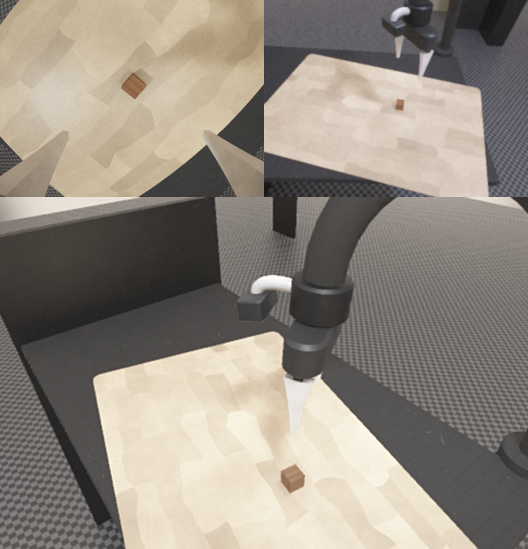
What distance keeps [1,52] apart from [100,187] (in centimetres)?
31.1

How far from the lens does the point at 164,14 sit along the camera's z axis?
0.849 feet

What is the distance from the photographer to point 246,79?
283mm

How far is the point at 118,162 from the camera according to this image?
317 mm

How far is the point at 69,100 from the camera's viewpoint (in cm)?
28.9

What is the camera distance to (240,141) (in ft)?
1.025

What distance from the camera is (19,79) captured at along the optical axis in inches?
11.05

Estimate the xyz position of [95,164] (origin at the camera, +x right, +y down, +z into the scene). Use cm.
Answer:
(-6.4, 11.8, 31.7)

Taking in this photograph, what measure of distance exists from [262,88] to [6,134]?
494 millimetres

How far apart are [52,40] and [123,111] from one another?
161mm

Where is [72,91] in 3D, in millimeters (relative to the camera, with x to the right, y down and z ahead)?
(-94, -10, 286)

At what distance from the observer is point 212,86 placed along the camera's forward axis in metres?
0.285

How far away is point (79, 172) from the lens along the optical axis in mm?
323

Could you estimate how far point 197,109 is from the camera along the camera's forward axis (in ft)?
0.966

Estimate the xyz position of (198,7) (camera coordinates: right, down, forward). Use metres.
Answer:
(0.105, -0.139, 0.256)

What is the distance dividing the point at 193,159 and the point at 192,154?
1.2 cm
